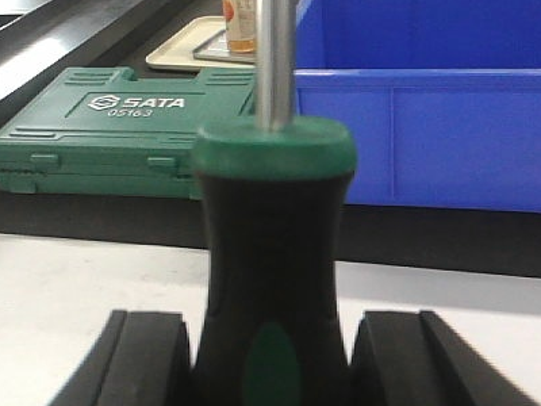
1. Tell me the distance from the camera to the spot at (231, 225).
about 3.8 inches
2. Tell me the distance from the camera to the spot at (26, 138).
about 33.9 inches
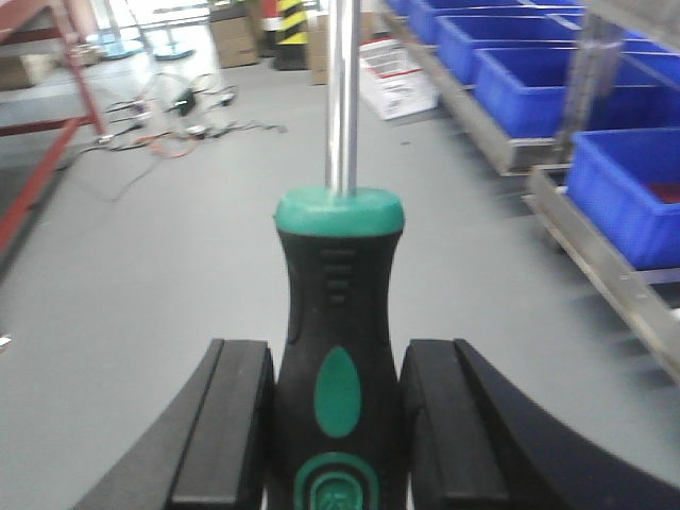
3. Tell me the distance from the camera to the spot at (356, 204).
about 4.2 inches
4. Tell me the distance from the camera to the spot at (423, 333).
about 59.5 inches
